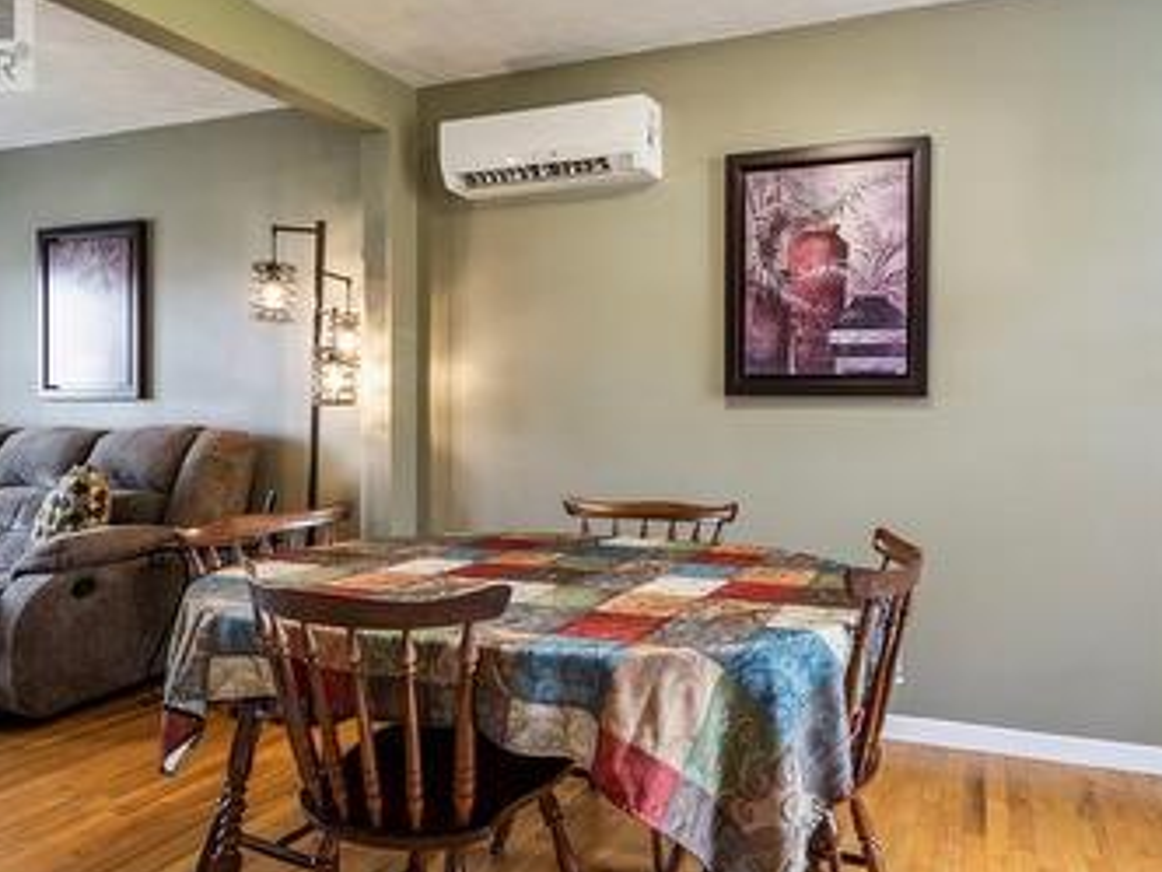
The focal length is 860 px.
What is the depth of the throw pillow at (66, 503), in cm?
334.0
